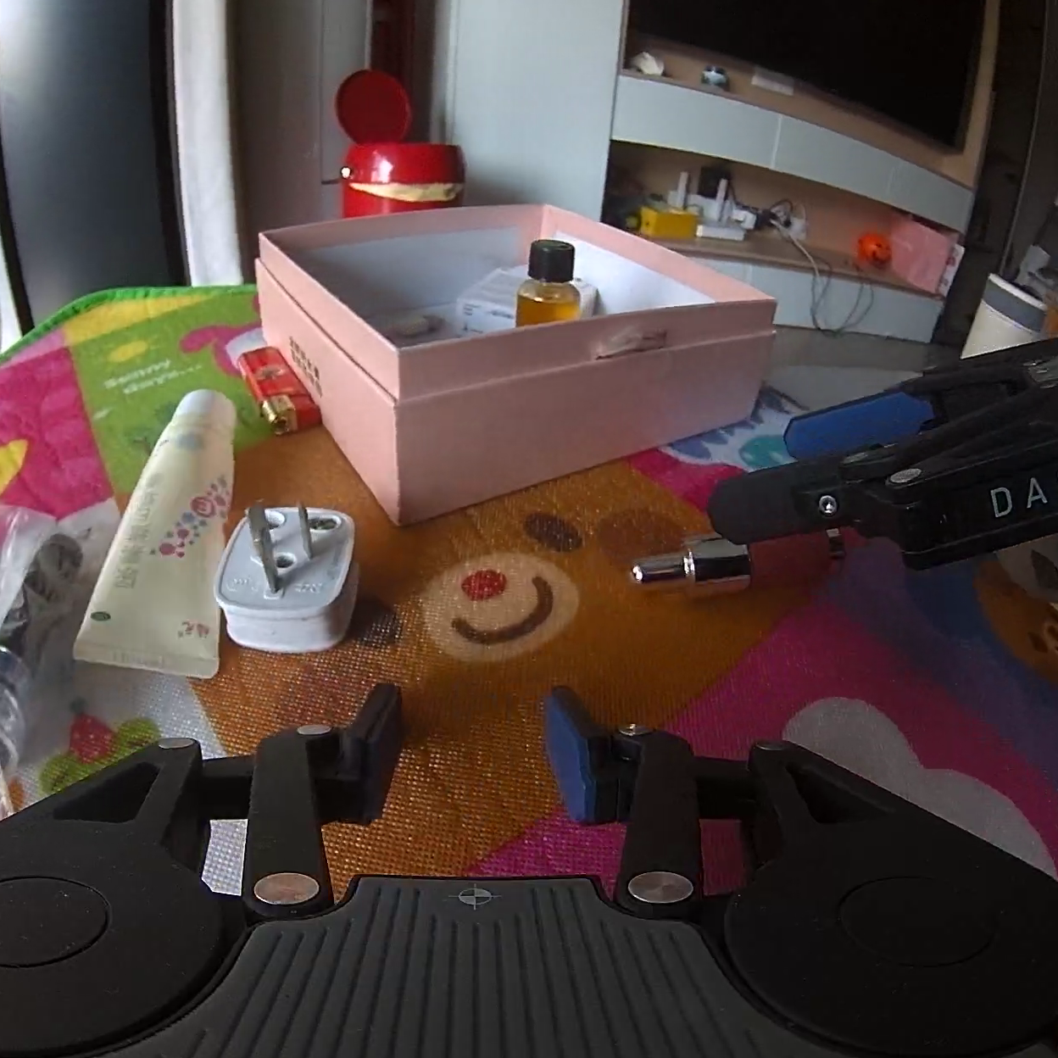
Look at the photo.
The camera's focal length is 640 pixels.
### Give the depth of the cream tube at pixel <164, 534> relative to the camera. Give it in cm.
19.5 centimeters

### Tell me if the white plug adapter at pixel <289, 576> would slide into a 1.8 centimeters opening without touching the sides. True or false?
false

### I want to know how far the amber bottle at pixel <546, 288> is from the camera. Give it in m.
0.263 meters

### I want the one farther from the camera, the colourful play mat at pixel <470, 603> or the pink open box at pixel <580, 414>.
the pink open box

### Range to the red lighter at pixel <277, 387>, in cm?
29.0 centimeters

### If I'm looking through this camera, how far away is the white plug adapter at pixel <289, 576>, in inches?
7.0 inches

